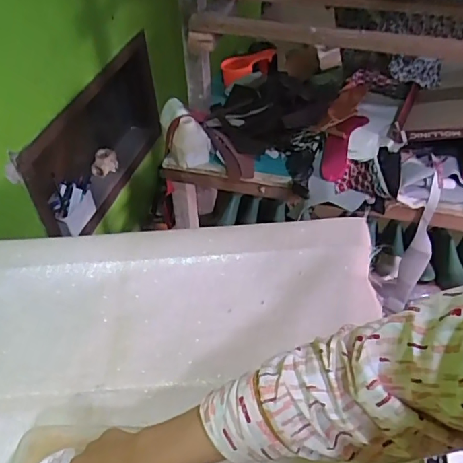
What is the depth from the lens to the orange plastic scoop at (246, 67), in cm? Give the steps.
Opposite edges: (222, 72), (276, 52)
True size across the view: about 14.0 cm
Apparent size = sqrt((276 - 222)^2 + (72 - 52)^2) = 58 px
Focal length: about 490 px
Distance from the camera = focal length * true size / apparent size = 490 * 14.0 / 58 = 118.3 cm
